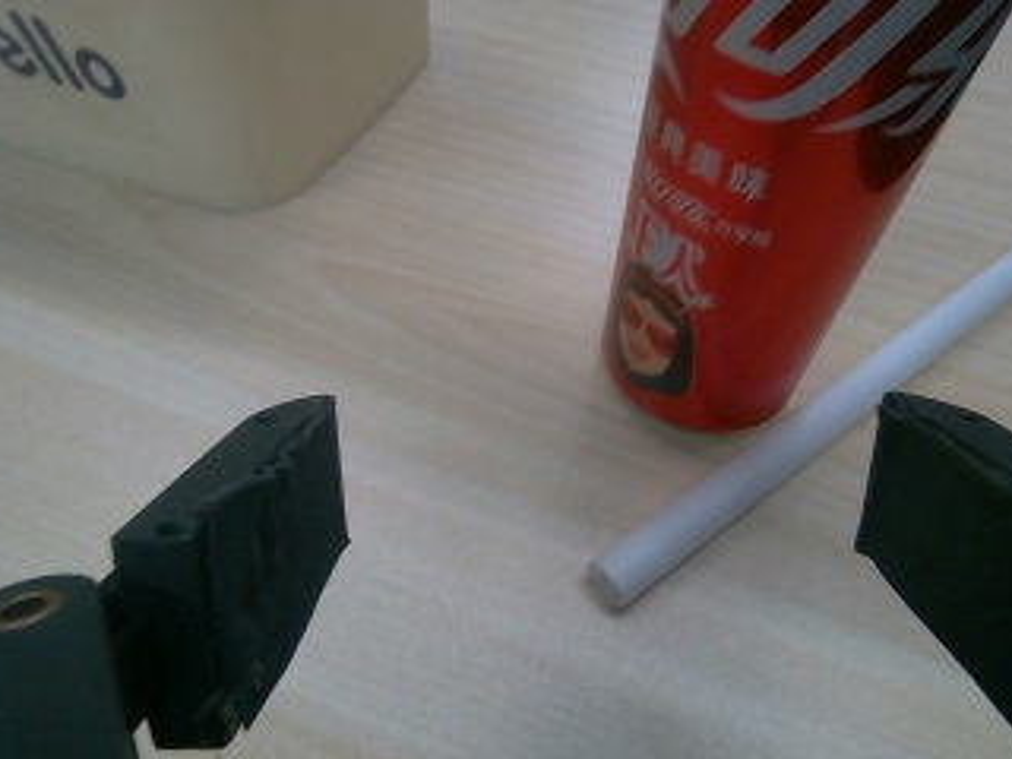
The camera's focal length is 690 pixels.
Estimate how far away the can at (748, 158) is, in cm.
13.6
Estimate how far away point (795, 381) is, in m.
0.180
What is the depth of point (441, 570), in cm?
16.3
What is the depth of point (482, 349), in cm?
20.5
